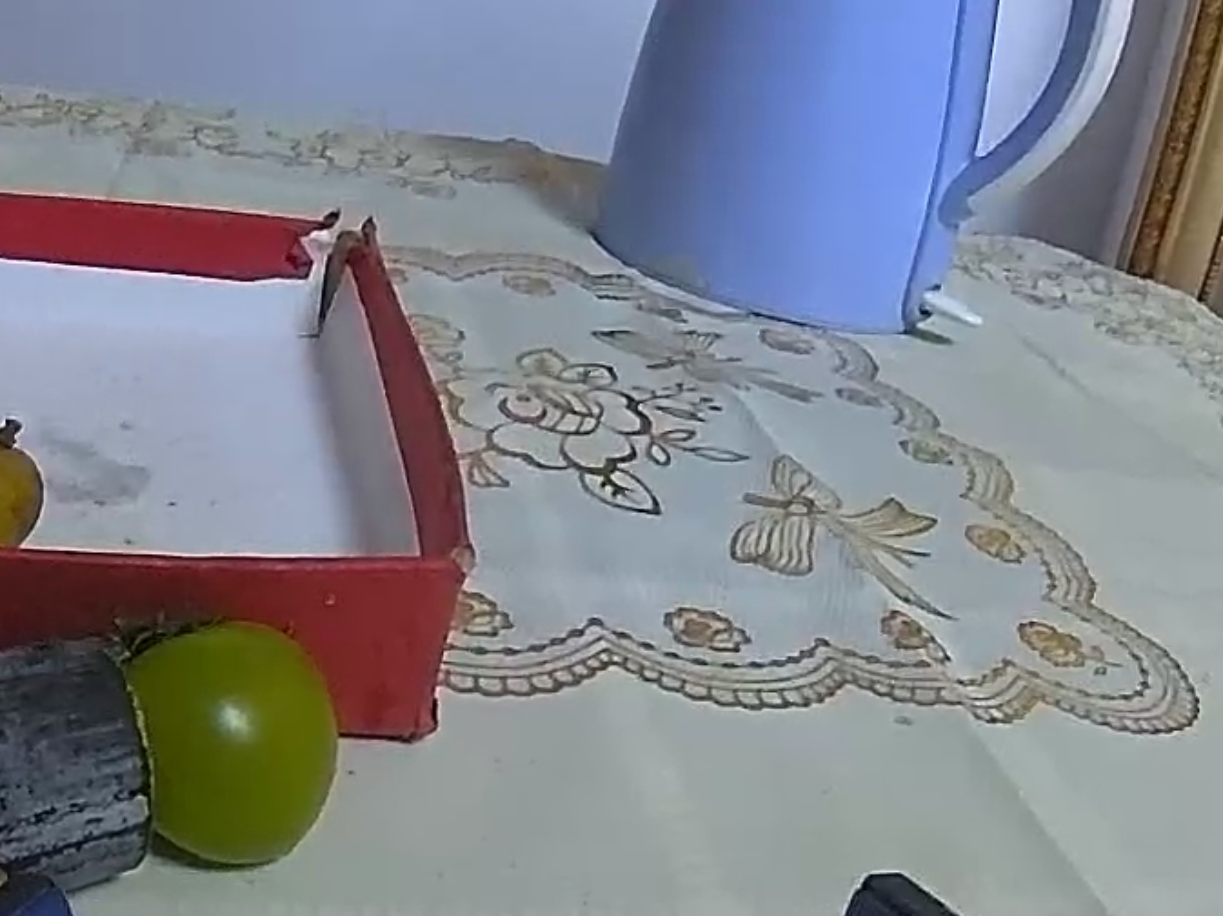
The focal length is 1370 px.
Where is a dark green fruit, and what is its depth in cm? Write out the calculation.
Position in the image: (235, 707)
Endpoints: (219, 623), (259, 864)
Span in pixels = √((259 − 219)² + (864 − 623)²) = 244 px
Physical span ≈ 3.5 cm
Distance = focal length × physical span / span in pixels = 1370 × 3.5 / 244 = 19.7 cm
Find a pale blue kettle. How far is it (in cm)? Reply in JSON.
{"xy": [800, 166], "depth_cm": 51.4}
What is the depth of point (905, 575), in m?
0.336
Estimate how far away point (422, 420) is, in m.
0.279
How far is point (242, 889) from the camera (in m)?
0.194
